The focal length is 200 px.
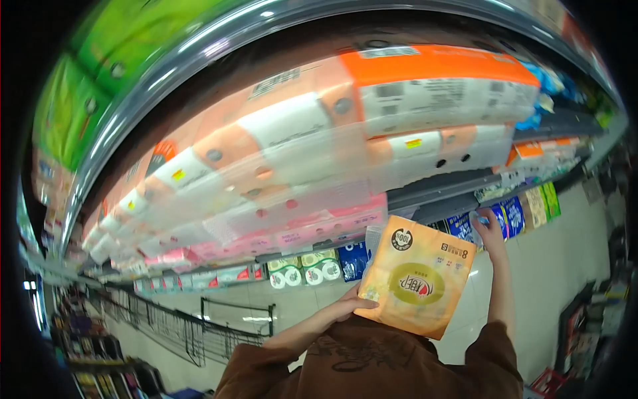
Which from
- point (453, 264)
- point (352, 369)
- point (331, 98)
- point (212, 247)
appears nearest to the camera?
point (331, 98)

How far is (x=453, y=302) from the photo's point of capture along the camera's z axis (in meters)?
0.410

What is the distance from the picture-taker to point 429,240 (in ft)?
1.494

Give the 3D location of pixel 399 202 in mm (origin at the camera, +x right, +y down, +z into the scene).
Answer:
(235, -41, 655)

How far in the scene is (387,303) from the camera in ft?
1.460

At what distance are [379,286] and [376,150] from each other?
1.112 ft

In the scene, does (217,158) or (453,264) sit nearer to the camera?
(217,158)

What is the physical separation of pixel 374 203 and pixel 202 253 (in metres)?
0.512

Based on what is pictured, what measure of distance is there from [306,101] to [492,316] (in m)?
0.573

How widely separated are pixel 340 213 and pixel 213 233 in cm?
27.1

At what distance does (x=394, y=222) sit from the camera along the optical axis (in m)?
0.479

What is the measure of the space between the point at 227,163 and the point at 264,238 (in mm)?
320

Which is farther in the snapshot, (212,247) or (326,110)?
(212,247)

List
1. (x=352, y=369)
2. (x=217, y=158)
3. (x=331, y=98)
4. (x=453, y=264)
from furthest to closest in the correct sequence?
(x=453, y=264)
(x=352, y=369)
(x=217, y=158)
(x=331, y=98)

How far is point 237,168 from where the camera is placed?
204mm

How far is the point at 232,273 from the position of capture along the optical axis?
4.470 ft

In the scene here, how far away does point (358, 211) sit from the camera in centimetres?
46.1

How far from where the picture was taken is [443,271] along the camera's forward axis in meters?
0.430

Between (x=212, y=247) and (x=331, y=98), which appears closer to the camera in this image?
(x=331, y=98)

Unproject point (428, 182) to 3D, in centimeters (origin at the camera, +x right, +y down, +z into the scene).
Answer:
(31.6, -10.2, 59.1)

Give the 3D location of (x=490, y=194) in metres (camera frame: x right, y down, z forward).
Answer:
(0.842, -0.102, 0.815)

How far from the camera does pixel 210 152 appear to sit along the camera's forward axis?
175 mm

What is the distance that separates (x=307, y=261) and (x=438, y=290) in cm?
86.1
